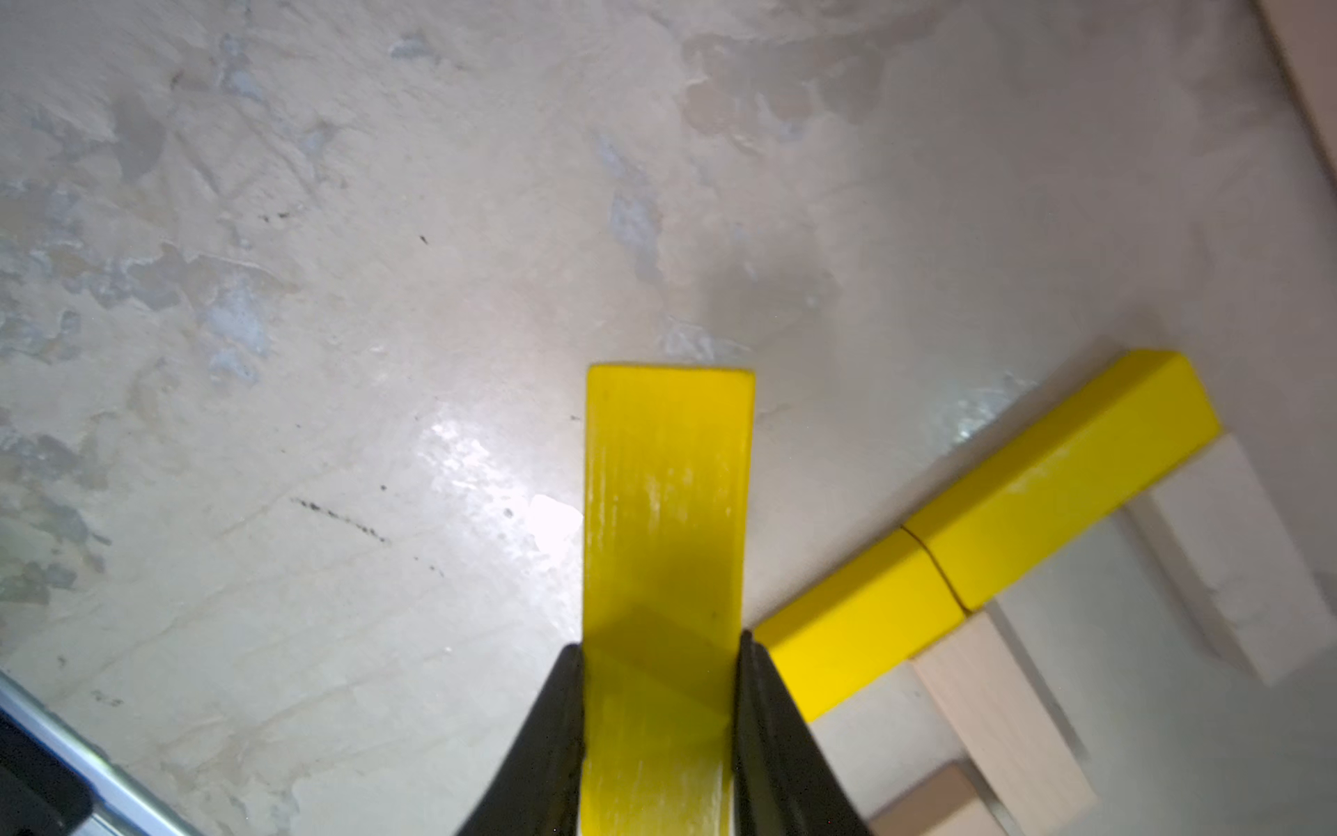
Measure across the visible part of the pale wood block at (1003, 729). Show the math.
Actual size ≈ 3.0 cm
Opposite edges: (967, 752), (1043, 705)
Size in the image = √((1043 - 967)² + (752 - 705)²) = 89 px
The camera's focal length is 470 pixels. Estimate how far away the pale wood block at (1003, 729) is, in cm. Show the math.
Distance from the camera = focal length · actual size / size in the image = 470 · 3.0 / 89 = 15.8 cm
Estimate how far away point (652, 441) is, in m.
0.080
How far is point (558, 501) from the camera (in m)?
0.155
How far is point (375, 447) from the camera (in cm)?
14.9
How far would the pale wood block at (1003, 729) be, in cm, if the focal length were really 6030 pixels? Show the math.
Distance from the camera = focal length · actual size / size in the image = 6030 · 3.0 / 89 = 203.3 cm
